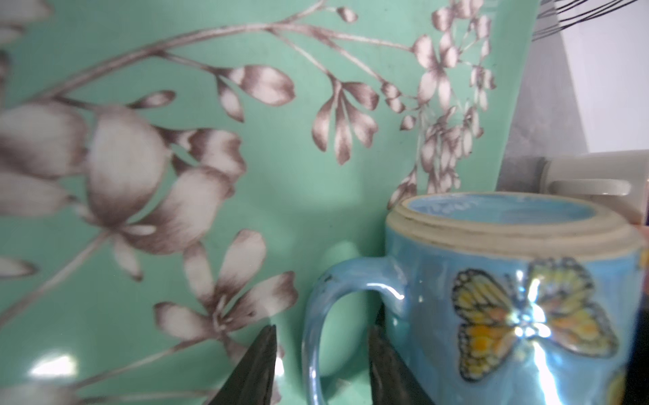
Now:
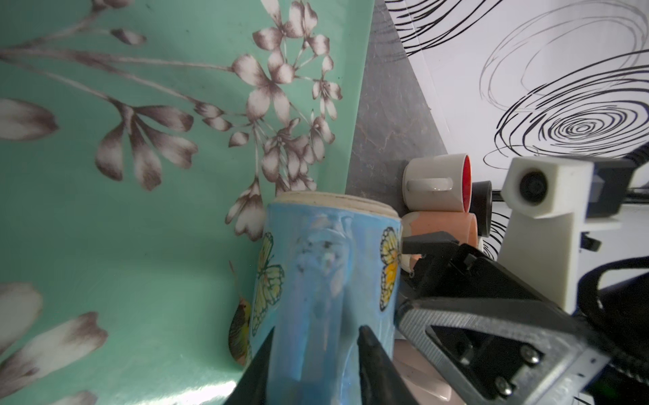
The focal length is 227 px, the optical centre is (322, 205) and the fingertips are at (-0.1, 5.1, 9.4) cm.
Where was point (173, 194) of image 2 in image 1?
[354, 171]
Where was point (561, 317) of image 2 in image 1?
out of view
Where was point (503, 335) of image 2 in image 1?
out of view
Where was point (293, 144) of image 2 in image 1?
[448, 134]
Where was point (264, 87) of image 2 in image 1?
[433, 70]
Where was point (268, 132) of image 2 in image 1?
[430, 118]
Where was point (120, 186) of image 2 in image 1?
[323, 156]
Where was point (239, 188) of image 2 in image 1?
[401, 174]
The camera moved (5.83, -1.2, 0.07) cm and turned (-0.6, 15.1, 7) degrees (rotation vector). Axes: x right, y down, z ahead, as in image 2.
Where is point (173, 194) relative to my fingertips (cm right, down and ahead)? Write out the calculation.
Same point in image 1: (354, 171)
Lens distortion: small
Corrected for the turn = (354, 171) rotated by (0.6, -15.1, -7) degrees = (289, 169)
Disparity in x = 289 − 173 = 116 px
Pixels from centre = 289 − 322 = -33 px
Depth = (focal length × move right − pixels from centre × move ahead) / disparity = (227 × 5.83 − (-33) × 0.07) / 116 = (1323.41 − (-2.31)) / 116 = 1325.72 / 116 = 11.4 cm
Right of the camera = (x − centre x) × depth / focal length = (173 − 322) × 11.4 / 227 = -7.5 cm
Down from the camera = (y − centre y) × depth / focal length = (194 − 205) × 11.4 / 227 = -0.6 cm
Offset = (right, down, depth) − fingertips = (-7.5, -0.6, 11.4) − (-0.1, 5.1, 9.4) = (-7.4, -5.7, 2.0) cm
Between the fingers? no
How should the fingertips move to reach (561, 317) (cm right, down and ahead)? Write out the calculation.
Same point in image 1: out of view, so can't triangulate
Depth by eye ≈ 11.2 cm
Right of the camera ≈ 11.9 cm
Down from the camera ≈ 5.1 cm
Offset = (right, down, depth) − fingertips = (11.9, 5.1, 11.2) − (-0.1, 5.1, 9.4) = (12.0, 0.0, 1.8) cm
Between the fingers? no
